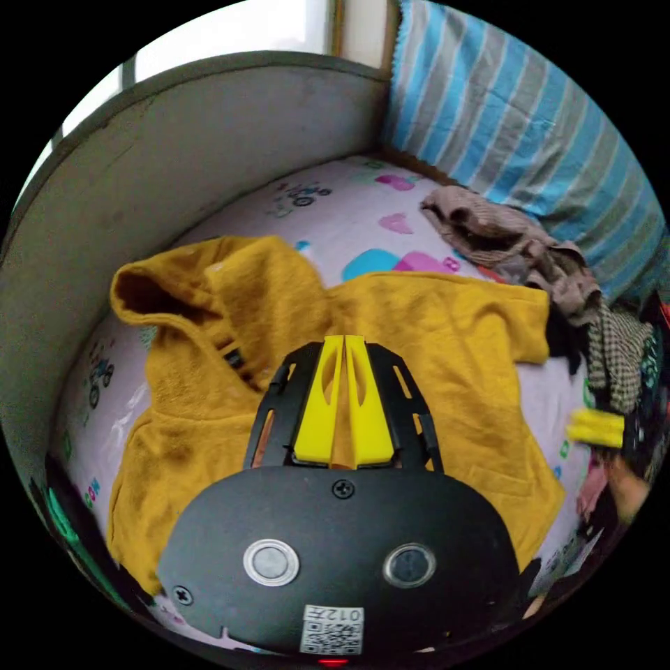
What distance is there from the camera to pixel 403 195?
521 mm

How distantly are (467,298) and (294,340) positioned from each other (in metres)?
0.317

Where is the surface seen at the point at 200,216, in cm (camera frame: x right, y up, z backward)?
(-41.2, 37.9, -43.4)

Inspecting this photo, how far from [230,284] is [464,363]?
1.129 feet

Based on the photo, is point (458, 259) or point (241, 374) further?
point (458, 259)

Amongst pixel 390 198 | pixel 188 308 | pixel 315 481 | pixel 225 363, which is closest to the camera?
pixel 315 481

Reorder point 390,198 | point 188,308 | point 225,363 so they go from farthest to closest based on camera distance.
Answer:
point 390,198 → point 188,308 → point 225,363

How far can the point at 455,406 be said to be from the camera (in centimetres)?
24.3

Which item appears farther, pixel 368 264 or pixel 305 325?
pixel 368 264

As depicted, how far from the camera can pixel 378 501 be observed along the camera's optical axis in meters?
0.044

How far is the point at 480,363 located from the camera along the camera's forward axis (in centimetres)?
25.8

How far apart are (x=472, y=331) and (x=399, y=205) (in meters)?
0.439

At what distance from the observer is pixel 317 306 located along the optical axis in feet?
0.796

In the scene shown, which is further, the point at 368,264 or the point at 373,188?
the point at 373,188

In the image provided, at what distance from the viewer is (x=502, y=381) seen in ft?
0.779

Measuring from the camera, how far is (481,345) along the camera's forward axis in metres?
0.270

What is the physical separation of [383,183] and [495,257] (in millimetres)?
460

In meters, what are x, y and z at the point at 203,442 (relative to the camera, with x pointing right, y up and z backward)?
(-0.176, -0.133, -0.202)

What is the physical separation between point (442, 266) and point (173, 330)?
52.3 centimetres

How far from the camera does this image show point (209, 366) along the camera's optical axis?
0.734 ft

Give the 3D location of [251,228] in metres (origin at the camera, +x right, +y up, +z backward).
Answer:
(-0.217, 0.287, -0.424)

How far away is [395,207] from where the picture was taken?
1.574 feet

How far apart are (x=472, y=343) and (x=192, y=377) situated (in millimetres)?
424
